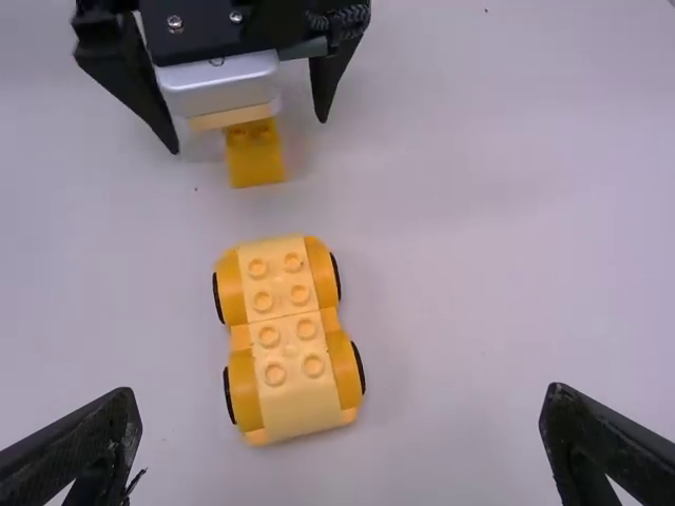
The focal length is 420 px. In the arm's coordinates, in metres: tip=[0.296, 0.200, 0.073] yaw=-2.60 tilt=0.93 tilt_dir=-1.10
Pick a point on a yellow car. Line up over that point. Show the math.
Yellow car: pixel (293, 378)
Where the gripper would land: (320, 441)
Offset right in the picture ~ -0.013 m
Offset up in the picture ~ 0.022 m
Picture right, in the arm's axes = (cos(yaw), sin(yaw)) = (cos(-2.60), sin(-2.60)) = (-0.857, -0.516)
Picture up, in the arm's axes = (-sin(yaw), cos(yaw)) = (0.516, -0.857)
Move = offset right * picture right + offset up * picture up = -0.013 * (-0.857, -0.516) + 0.022 * (0.516, -0.857) = (0.022, -0.012) m
New position = tip + move = (0.296, 0.200) + (0.022, -0.012) = (0.318, 0.188) m
Distance to move = sqrt(0.022**2 + (-0.012)**2) = 0.025 m
Lined up to begin with (within 0.02 m)? 0.025 >= 0.02, so no
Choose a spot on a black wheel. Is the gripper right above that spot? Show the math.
Black wheel: pixel (357, 355)
Where the gripper would land: (320, 441)
Offset right in the picture ~ 0.015 m
Offset up in the picture ~ 0.034 m
Picture right, in the arm's axes = (cos(yaw), sin(yaw)) = (cos(-2.60), sin(-2.60)) = (-0.857, -0.516)
Picture up, in the arm's axes = (-sin(yaw), cos(yaw)) = (0.516, -0.857)
Move = offset right * picture right + offset up * picture up = 0.015 * (-0.857, -0.516) + 0.034 * (0.516, -0.857) = (0.005, -0.037) m
New position = tip + move = (0.296, 0.200) + (0.005, -0.037) = (0.301, 0.163) m
Distance to move = sqrt(0.005**2 + (-0.037)**2) = 0.037 m
Lined up (within 0.02 m)? 0.037 >= 0.02, so no
